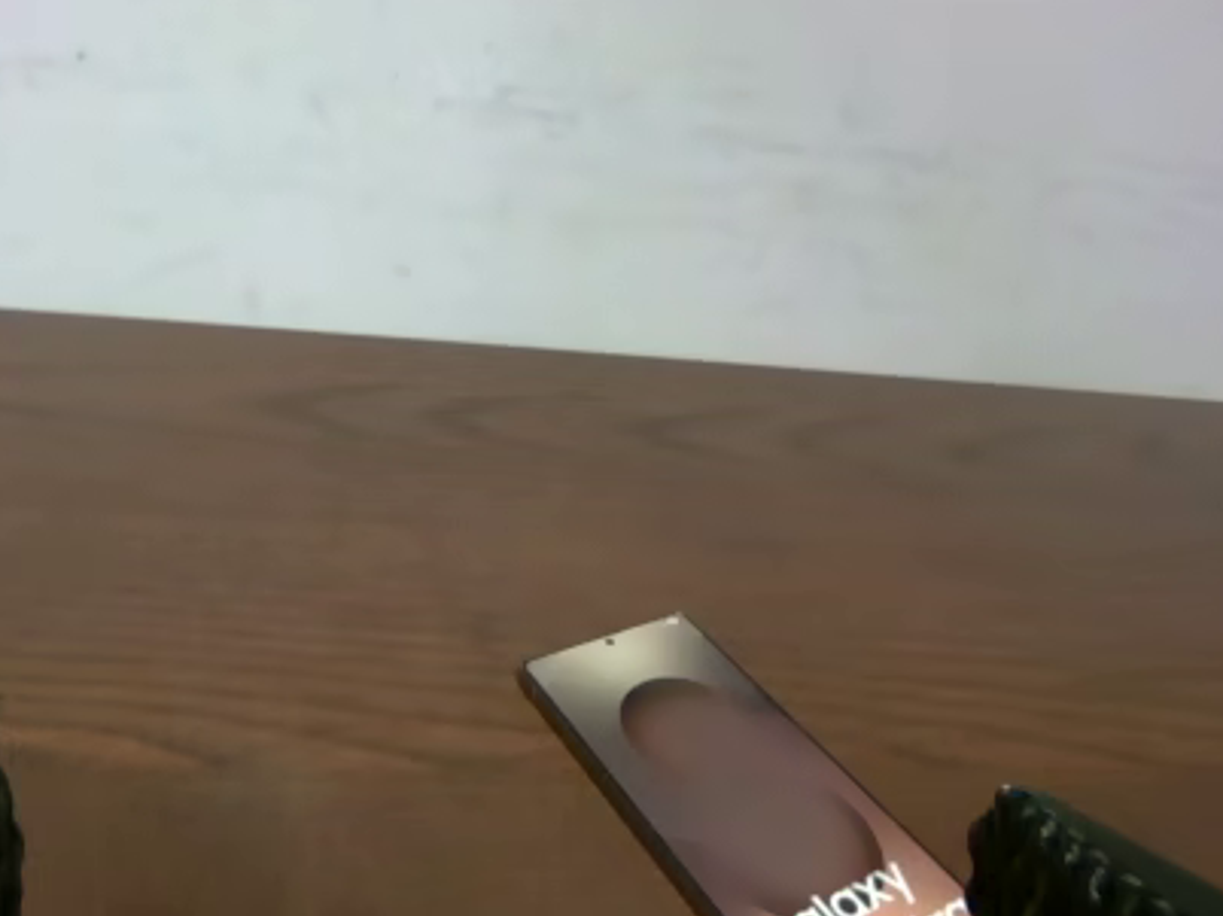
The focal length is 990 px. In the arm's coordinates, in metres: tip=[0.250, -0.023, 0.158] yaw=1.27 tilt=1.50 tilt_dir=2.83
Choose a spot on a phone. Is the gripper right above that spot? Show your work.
Phone: at (822, 899)
Spot straight below the gripper: below the picture
Offset right in the picture ≈ 0.113 m
Offset up in the picture ≈ 0.124 m
Picture right, in the arm's axes = (cos(yaw), sin(yaw)) = (cos(1.27), sin(1.27)) = (0.296, 0.955)
Picture up, in the arm's axes = (-sin(yaw), cos(yaw)) = (-0.955, 0.296)
Move = offset right × picture right + offset up × picture up = 0.113 × (0.296, 0.955) + 0.124 × (-0.955, 0.296) = (-0.085, 0.145) m
Goal = tip + move = (0.250, -0.023) + (-0.085, 0.145) = (0.165, 0.122) m
Distance to move = √((-0.085)² + 0.145²) = 0.168 m
Lined up (within 0.02 m)? 0.168 ≥ 0.02, so no
